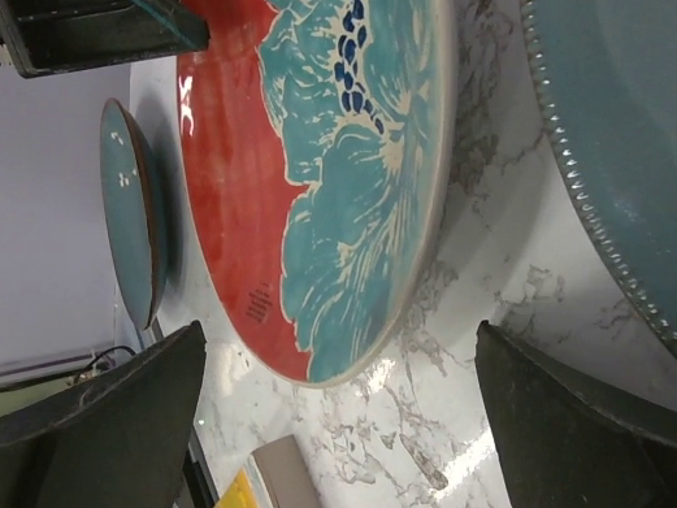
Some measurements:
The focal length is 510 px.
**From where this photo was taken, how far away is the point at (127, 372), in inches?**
4.2

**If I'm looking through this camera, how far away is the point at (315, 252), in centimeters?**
21.1

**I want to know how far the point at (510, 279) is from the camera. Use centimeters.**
14.2

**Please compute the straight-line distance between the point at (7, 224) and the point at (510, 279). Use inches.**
26.4

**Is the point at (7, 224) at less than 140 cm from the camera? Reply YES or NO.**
YES

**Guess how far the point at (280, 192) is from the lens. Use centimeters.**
23.5

